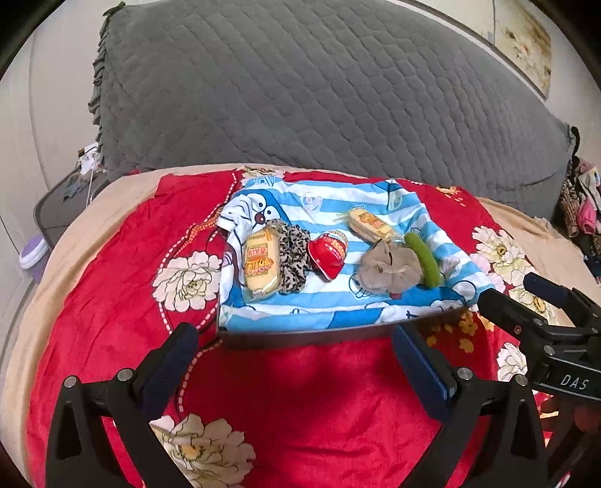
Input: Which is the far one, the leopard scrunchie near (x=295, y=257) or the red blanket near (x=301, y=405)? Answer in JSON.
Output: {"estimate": "leopard scrunchie"}
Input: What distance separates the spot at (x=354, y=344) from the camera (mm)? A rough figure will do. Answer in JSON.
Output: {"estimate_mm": 228}
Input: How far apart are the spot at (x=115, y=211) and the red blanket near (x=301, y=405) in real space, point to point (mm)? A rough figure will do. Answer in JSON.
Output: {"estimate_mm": 470}
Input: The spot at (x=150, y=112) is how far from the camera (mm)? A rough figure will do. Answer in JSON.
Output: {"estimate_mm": 431}
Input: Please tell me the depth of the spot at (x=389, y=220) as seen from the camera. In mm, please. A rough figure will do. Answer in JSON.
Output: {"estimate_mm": 388}
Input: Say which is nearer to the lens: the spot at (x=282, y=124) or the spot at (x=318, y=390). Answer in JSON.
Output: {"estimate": "spot at (x=318, y=390)"}
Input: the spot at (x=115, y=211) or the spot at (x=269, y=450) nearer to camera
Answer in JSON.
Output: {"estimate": "spot at (x=269, y=450)"}
